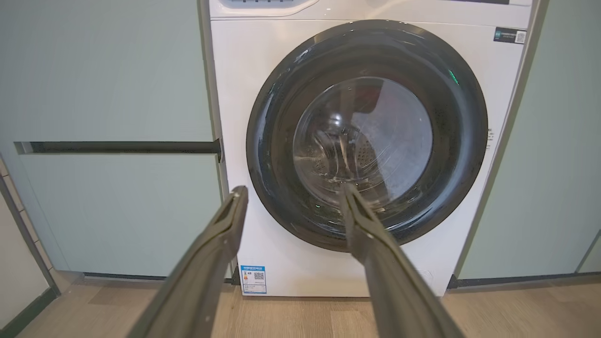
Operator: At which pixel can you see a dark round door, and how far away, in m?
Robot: (x=365, y=131), 0.509 meters
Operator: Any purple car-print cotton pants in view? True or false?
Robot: False
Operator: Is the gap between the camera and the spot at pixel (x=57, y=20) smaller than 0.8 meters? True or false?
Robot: True
